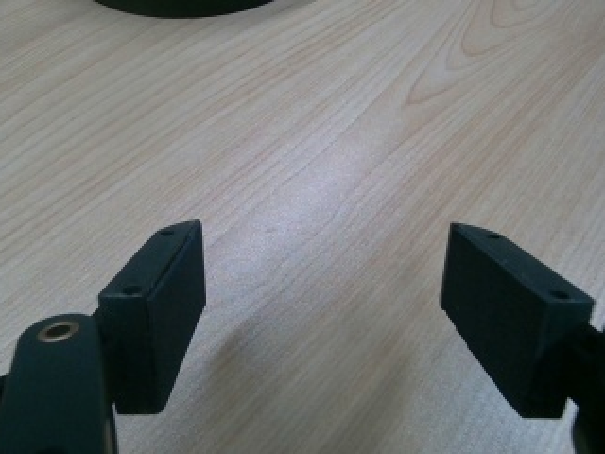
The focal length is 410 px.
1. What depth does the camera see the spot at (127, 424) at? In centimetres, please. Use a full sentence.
In camera coordinates, the spot at (127, 424) has a depth of 10.2 centimetres.
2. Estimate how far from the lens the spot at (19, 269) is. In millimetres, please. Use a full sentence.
The camera is separated from the spot at (19, 269) by 123 millimetres.
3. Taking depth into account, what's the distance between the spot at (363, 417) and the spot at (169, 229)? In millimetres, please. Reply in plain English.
Straight-line distance, the spot at (363, 417) to the spot at (169, 229): 69 millimetres.
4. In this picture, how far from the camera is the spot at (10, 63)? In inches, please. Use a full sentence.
The camera sees the spot at (10, 63) at a depth of 6.9 inches.
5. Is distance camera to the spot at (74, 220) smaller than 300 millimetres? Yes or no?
Yes
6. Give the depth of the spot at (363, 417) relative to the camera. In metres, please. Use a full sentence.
The spot at (363, 417) appears at a camera distance of 0.107 metres.
